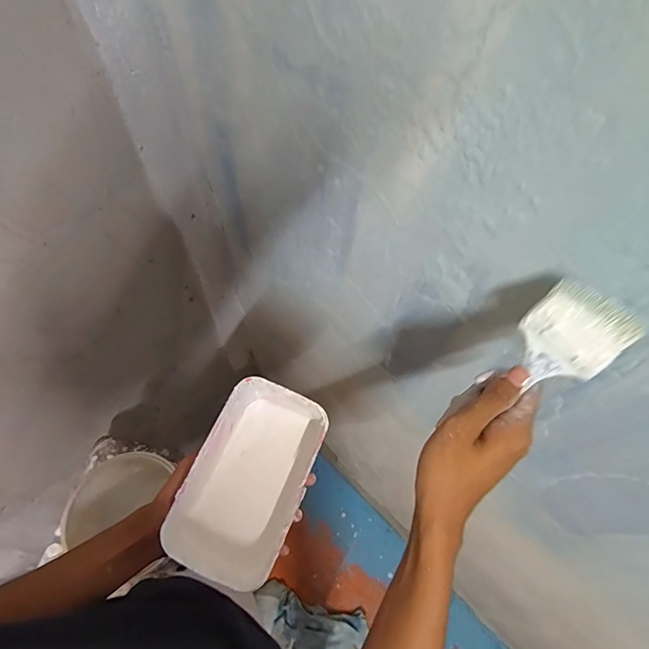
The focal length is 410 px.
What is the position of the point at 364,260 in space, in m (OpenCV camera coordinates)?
(0.051, -0.082, 0.521)

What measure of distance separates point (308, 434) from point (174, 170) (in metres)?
0.449

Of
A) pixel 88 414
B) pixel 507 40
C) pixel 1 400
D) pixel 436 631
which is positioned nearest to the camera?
pixel 507 40

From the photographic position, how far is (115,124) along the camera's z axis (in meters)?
0.542

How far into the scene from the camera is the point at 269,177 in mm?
545

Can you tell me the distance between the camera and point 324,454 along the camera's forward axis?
150.9 cm

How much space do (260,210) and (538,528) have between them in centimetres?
65.5

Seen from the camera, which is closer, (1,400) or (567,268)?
(567,268)

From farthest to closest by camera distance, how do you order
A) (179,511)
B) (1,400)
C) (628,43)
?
(1,400)
(179,511)
(628,43)

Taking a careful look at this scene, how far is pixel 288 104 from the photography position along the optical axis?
17.23 inches

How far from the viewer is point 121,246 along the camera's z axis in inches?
25.96

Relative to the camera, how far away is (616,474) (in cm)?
43.2

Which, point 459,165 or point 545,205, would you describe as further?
point 459,165

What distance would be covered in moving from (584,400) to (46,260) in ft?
2.301

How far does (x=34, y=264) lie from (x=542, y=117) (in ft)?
2.086

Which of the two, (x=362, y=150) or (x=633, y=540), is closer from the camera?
(x=362, y=150)

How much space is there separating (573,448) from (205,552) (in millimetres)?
414

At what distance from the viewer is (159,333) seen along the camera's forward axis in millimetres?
890

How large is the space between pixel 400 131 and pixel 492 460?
0.909 feet

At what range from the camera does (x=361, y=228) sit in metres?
0.483

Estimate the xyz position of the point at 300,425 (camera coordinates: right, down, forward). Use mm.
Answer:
(-28, 122, 490)

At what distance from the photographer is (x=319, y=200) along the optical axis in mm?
506

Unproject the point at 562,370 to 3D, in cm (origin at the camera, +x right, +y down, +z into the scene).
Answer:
(17.8, 3.4, 30.4)
